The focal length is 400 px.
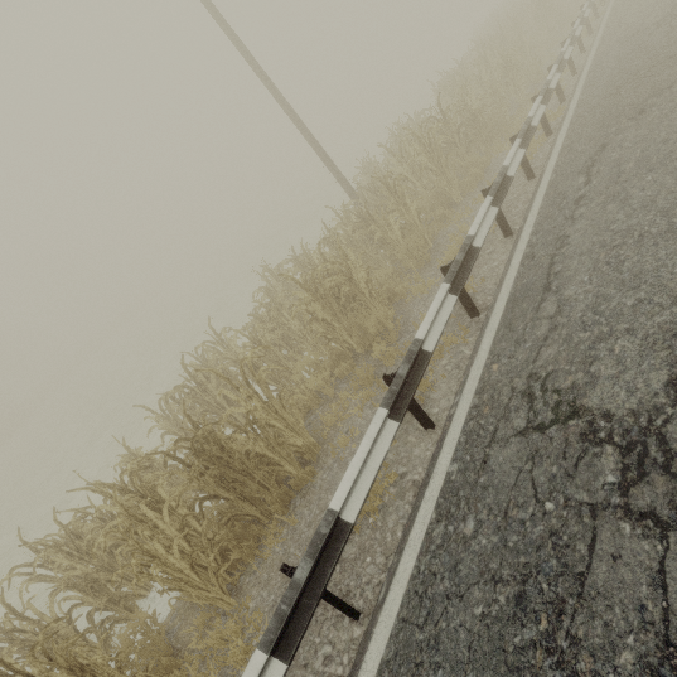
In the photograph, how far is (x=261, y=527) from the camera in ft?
17.0

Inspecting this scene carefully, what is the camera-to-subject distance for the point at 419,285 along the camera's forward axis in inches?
288

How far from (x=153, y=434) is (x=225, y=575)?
9.67 metres

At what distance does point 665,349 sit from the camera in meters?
3.13

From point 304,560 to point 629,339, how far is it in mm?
3309

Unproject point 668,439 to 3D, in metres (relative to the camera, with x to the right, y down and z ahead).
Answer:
(2.28, 0.70, 2.63)

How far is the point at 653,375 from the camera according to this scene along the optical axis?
9.98 ft

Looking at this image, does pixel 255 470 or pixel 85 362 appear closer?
pixel 255 470

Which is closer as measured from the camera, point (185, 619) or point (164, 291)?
point (185, 619)

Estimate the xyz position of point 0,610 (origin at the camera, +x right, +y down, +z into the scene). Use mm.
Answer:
(-8602, 6988, 10609)

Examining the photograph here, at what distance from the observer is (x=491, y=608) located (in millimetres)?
2615

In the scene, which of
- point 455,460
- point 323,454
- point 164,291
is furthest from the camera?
point 164,291

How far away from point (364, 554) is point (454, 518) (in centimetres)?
107

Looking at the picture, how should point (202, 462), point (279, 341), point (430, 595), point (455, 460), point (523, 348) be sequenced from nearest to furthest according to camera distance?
point (430, 595) < point (455, 460) < point (523, 348) < point (202, 462) < point (279, 341)

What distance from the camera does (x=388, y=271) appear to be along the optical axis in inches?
319

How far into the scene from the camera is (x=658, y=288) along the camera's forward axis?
3.63 metres

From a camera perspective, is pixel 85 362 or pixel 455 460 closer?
pixel 455 460

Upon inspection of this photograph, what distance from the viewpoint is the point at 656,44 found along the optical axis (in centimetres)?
831

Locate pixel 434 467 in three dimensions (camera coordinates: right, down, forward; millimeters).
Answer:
(967, 1289, 3934)

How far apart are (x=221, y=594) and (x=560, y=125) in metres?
10.7

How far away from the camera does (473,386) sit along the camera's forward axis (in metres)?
4.39
